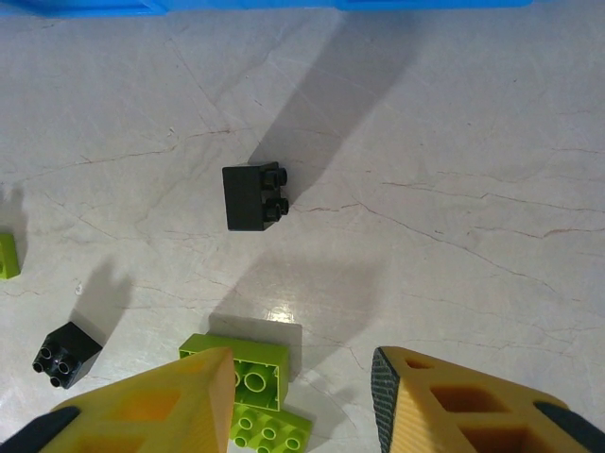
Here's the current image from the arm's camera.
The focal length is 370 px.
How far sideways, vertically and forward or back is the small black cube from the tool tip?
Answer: About 2.3 cm to the left, 0.7 cm up and 9.7 cm forward.
